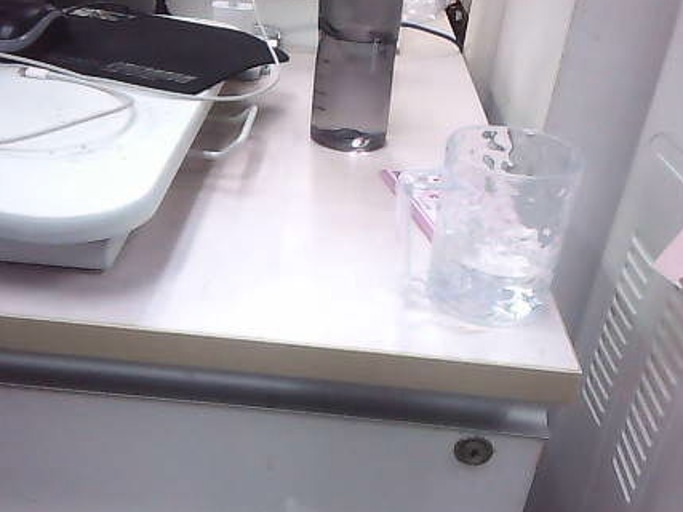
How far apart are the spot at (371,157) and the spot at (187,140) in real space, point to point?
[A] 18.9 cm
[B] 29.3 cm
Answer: [A] 18.9 cm
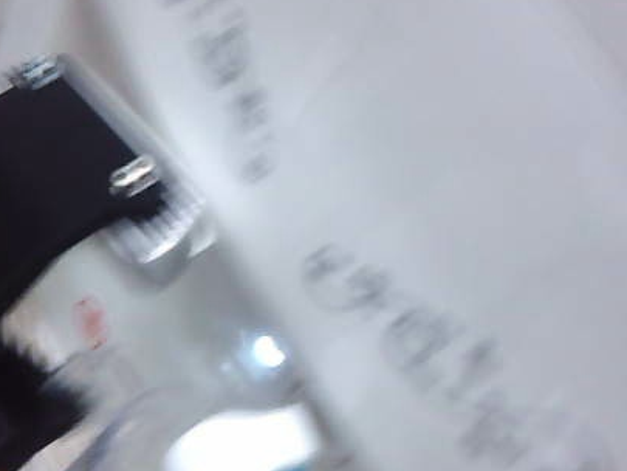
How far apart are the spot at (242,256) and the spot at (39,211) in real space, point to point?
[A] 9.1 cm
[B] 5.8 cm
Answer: [B] 5.8 cm
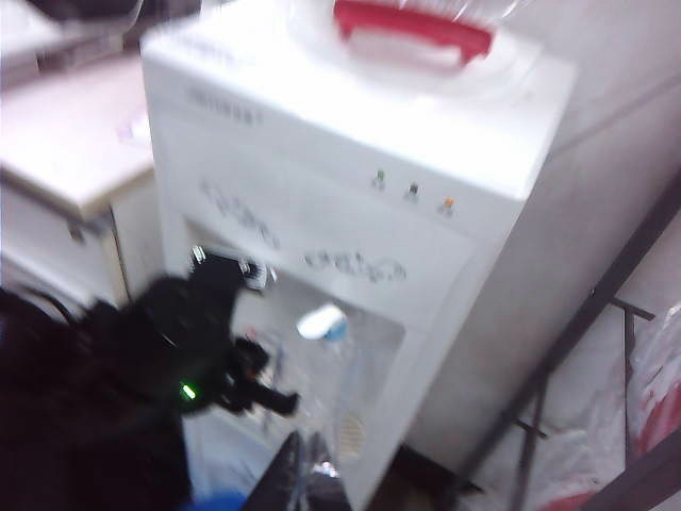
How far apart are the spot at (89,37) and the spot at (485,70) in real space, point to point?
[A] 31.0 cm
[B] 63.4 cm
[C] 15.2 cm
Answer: [B] 63.4 cm
